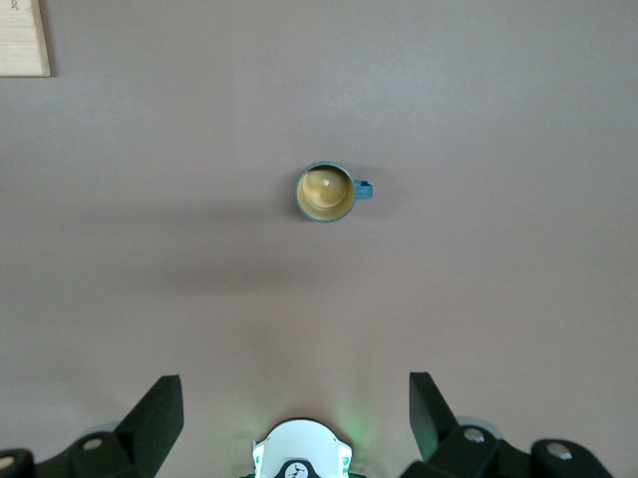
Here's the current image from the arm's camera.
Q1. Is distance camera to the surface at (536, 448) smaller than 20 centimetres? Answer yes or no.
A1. yes

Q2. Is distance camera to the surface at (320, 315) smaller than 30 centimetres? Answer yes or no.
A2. no

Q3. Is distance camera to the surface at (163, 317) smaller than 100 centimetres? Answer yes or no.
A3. yes

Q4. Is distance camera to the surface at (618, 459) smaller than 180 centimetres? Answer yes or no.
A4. yes

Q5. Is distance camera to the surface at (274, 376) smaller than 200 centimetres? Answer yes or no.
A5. yes

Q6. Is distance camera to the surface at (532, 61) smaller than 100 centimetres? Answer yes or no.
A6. yes

